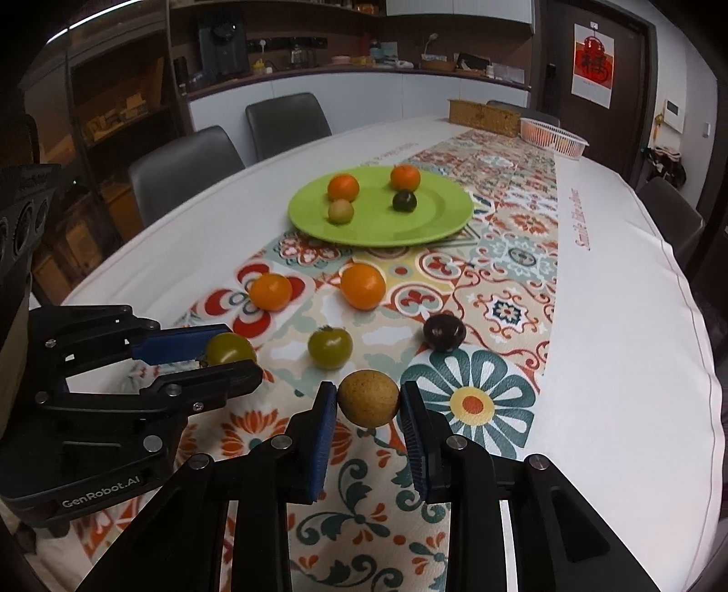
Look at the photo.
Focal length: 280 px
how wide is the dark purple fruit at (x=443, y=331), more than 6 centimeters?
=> No.
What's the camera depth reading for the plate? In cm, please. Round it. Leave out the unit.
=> 30
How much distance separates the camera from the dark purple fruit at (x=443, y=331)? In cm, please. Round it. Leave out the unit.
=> 18
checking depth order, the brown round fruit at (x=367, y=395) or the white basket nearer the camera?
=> brown round fruit
